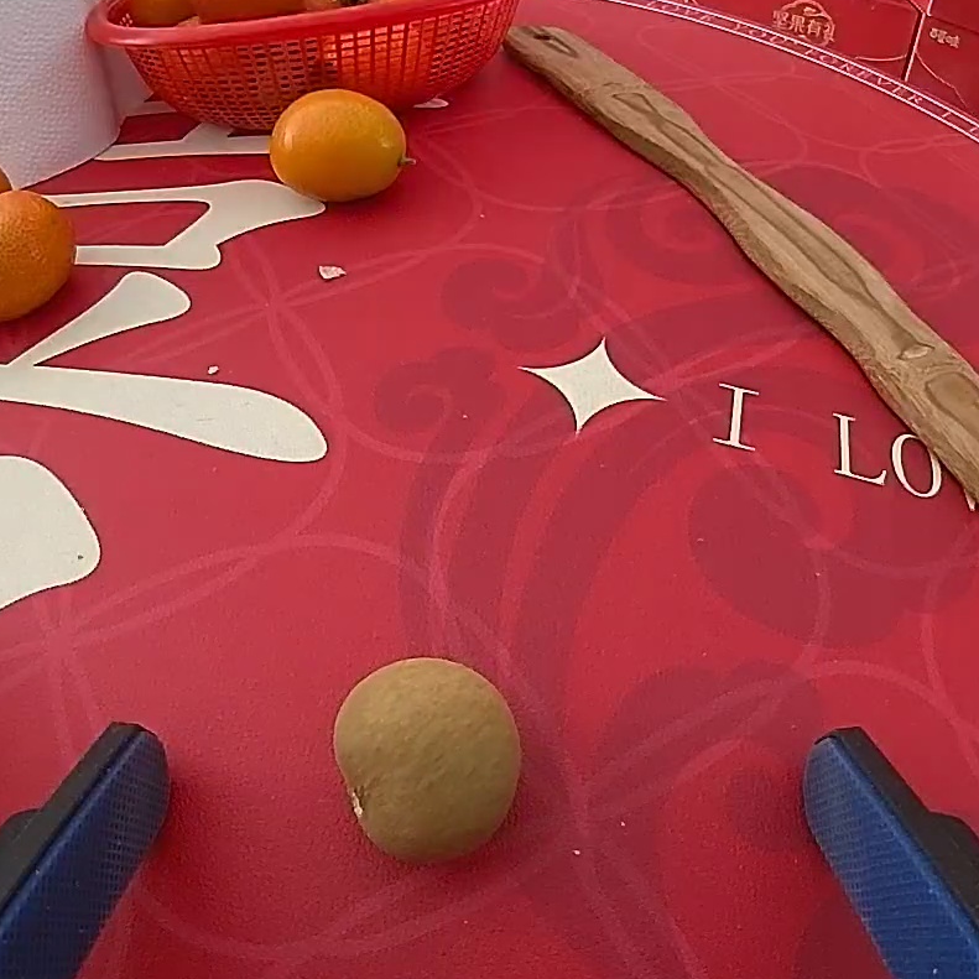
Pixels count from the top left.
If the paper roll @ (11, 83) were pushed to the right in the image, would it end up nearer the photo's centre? yes
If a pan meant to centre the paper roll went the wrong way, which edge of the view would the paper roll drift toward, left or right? left
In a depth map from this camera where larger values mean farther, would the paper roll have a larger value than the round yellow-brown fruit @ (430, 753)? yes
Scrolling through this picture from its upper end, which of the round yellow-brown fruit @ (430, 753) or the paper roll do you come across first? the paper roll
